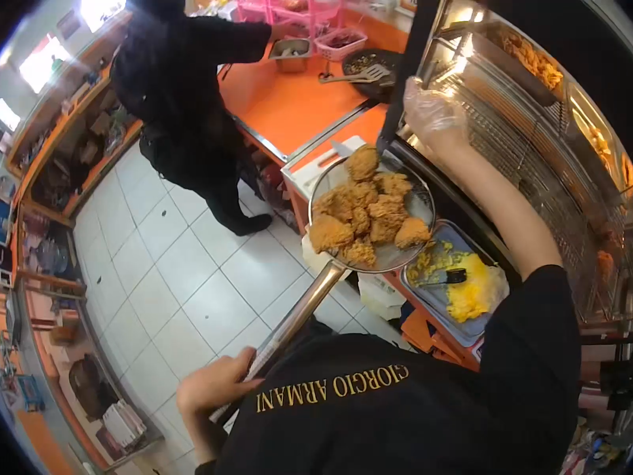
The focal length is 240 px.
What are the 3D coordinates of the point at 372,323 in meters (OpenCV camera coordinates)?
(0.315, 0.486, 1.289)

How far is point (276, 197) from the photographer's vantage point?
1.443 meters

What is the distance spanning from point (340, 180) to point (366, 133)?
0.743 ft

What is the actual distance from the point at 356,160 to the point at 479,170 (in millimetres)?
320

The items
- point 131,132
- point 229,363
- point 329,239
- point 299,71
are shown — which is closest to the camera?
point 229,363

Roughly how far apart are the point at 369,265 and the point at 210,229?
1337 mm

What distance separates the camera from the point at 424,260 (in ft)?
1.913

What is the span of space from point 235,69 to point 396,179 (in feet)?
2.686

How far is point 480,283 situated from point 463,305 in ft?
0.230

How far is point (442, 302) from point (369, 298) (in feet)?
1.902

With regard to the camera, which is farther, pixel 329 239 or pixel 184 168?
pixel 184 168

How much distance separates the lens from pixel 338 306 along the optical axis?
137.3 cm

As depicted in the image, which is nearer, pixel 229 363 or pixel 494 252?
pixel 229 363

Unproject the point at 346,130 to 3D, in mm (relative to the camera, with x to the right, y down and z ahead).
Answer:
(93, -339, 716)

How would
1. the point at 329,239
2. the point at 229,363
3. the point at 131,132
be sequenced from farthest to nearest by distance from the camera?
1. the point at 131,132
2. the point at 329,239
3. the point at 229,363

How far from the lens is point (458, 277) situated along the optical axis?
52.5 cm

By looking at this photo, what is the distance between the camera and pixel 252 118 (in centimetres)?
78.5

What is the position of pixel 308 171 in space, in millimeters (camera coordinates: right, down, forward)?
(-22, -182, 653)

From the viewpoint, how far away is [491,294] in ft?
1.627

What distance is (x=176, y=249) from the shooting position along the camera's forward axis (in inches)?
60.10

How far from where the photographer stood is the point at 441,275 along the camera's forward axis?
57.2 centimetres

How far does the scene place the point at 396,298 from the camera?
100.5cm
